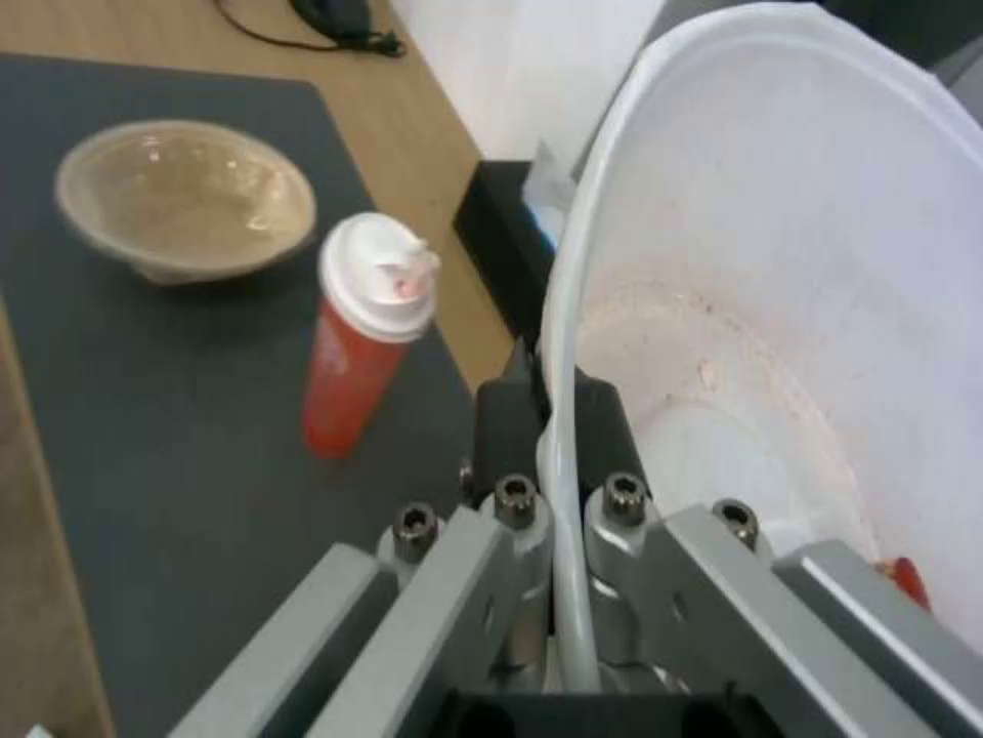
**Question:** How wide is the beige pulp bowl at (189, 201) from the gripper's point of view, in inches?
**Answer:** 5.8 inches

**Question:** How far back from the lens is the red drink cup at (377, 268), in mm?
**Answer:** 386 millimetres

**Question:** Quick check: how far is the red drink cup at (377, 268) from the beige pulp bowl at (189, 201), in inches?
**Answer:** 11.3 inches

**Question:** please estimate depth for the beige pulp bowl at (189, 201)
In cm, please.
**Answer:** 53.0 centimetres

